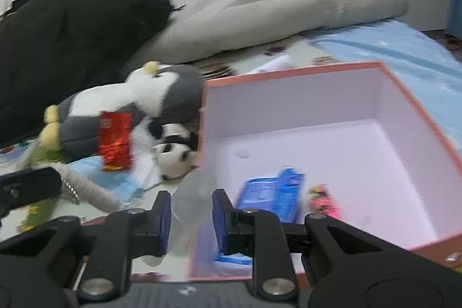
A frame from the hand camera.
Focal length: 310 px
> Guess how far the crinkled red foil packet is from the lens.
521 mm
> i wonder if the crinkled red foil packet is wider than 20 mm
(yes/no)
Yes
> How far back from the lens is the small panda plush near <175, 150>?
477 mm
